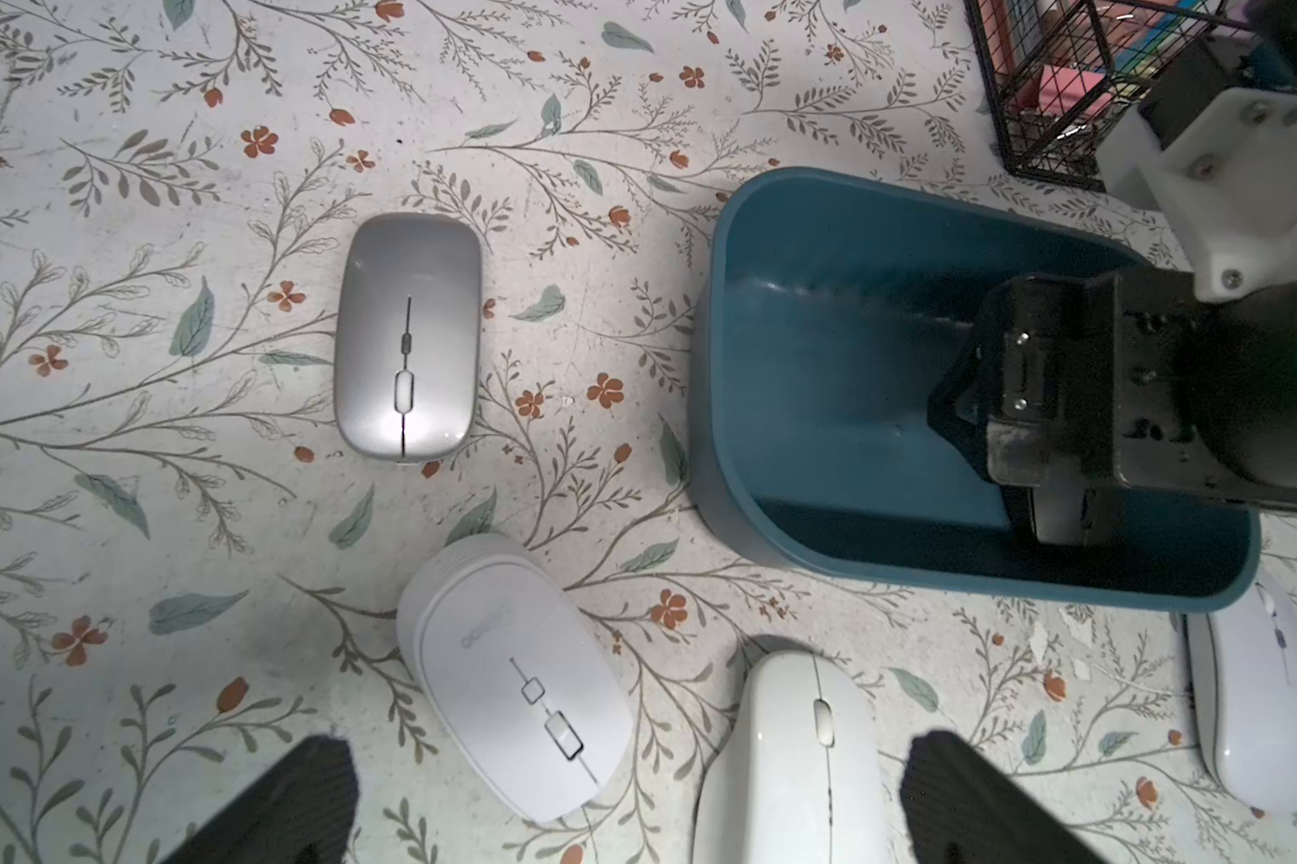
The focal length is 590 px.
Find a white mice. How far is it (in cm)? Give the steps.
Location: (788, 839)
Endpoints: (699, 802), (881, 802)
Span in pixels = 881 - 699 = 182 px
Actual span ≈ 6.6 cm
Depth = focal length * actual span / span in pixels = 590 * 6.6 / 182 = 21.4 cm
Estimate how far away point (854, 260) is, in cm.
29.9
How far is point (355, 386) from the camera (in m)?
0.23
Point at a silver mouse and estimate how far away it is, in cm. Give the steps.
Location: (409, 312)
Endpoints: (401, 462), (413, 214)
Span in pixels = sqrt((413 - 401)^2 + (462 - 214)^2) = 248 px
Actual span ≈ 10.3 cm
Depth = focal length * actual span / span in pixels = 590 * 10.3 / 248 = 24.5 cm
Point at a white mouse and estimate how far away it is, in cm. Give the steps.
Location: (503, 654)
Endpoints: (434, 557), (596, 793)
Span in pixels = sqrt((596 - 434)^2 + (793 - 557)^2) = 286 px
Actual span ≈ 9.7 cm
Depth = focal length * actual span / span in pixels = 590 * 9.7 / 286 = 20.0 cm
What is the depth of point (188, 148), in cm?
26.9
